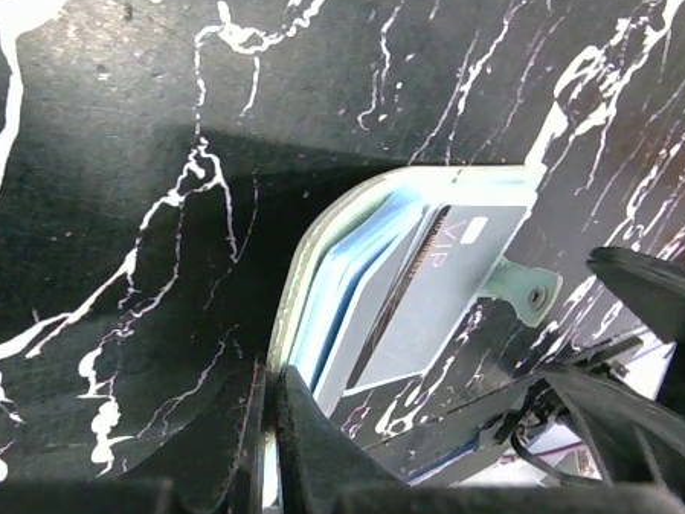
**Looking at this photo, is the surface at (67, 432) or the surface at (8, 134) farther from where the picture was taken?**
surface at (67, 432)

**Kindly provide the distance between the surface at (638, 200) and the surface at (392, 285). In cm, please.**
20.5

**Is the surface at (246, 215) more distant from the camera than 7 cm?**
yes

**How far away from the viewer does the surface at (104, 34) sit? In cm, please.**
10.4

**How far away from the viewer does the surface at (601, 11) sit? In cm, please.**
20.7

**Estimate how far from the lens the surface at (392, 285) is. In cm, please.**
21.4

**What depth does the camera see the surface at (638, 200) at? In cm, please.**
35.1

